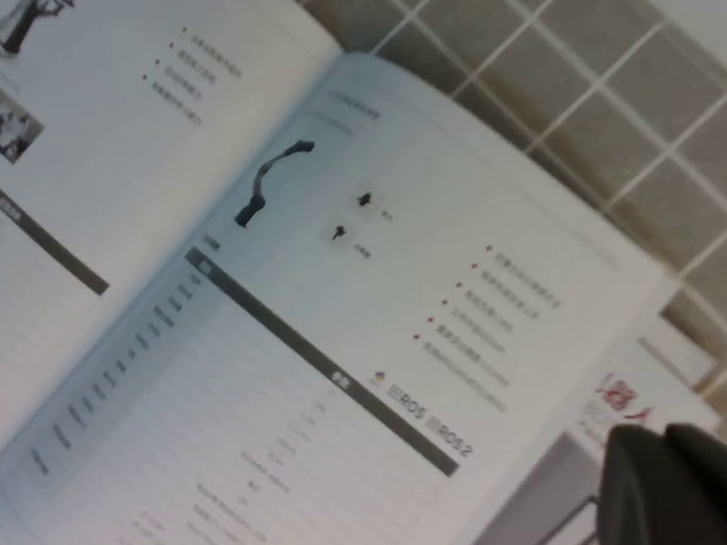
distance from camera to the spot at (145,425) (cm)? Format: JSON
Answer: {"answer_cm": 34.8}
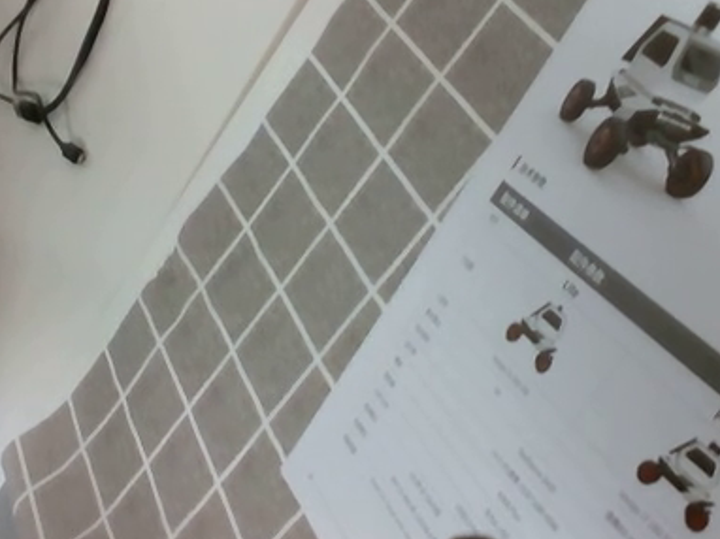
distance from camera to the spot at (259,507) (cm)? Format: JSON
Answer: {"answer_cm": 48.1}
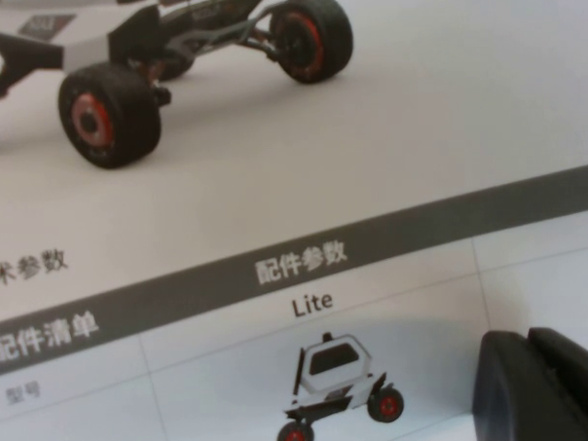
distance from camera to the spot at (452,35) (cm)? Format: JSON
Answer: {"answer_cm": 11.7}
